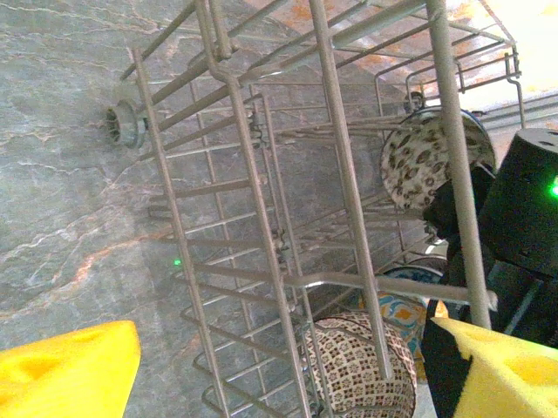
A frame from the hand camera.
(1) Need to align with the dish rack at (260,112): what's my horizontal and vertical correction?
Solution: 21mm left / 6mm up
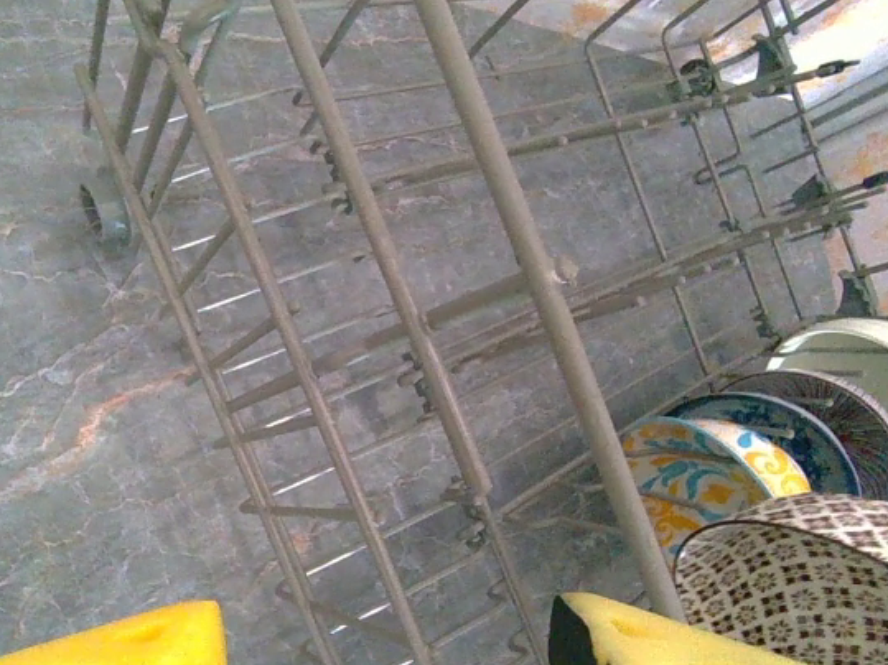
(2) Need to align with the rack at (430,157): what's my horizontal and vertical correction?
Solution: 27mm right / 27mm up
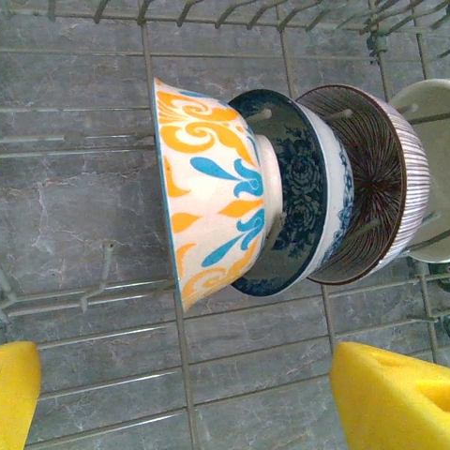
(3) Need to align with the blue-patterned bowl at (314,163): what's my horizontal and vertical correction?
Solution: 58mm right / 24mm up
